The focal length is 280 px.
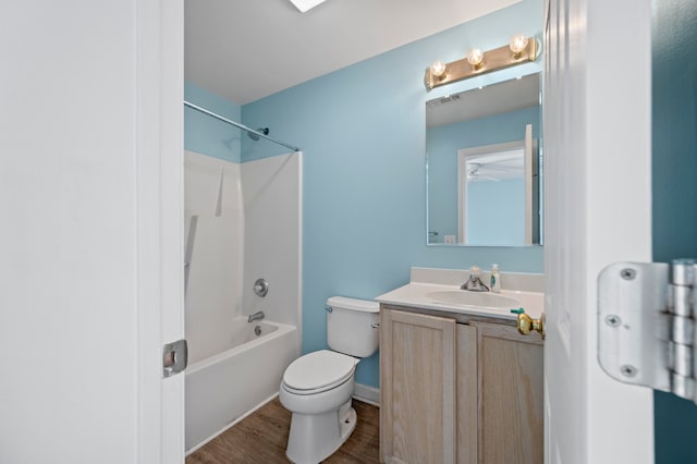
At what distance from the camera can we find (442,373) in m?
1.24

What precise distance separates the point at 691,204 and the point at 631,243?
0.17 metres

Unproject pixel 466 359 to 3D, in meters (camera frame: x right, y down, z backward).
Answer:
(0.51, 0.55, -1.20)

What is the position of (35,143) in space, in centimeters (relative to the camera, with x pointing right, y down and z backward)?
(-46, -13, -41)

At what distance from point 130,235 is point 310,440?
146 cm

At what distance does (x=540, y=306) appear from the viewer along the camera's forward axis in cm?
127

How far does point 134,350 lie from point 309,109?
2.16 m

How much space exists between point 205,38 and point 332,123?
982 mm

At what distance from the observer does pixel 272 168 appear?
245 cm

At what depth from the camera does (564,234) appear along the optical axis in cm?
41

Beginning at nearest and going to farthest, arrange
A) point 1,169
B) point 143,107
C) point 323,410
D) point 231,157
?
point 1,169 → point 143,107 → point 323,410 → point 231,157

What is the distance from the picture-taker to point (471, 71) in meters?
1.65

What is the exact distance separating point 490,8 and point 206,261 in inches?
103

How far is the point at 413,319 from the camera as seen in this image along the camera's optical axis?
1312 mm

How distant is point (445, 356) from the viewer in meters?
1.23

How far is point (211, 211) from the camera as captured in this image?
2.42 metres

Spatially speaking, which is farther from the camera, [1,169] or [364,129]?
[364,129]

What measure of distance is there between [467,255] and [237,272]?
199 cm

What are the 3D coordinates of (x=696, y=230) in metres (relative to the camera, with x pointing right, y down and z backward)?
(0.38, 0.00, -0.30)

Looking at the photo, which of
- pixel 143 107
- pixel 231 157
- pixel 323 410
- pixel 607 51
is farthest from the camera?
pixel 231 157

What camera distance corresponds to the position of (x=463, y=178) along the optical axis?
5.72 feet

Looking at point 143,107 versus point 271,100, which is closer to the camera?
point 143,107

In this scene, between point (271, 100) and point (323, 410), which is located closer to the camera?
point (323, 410)
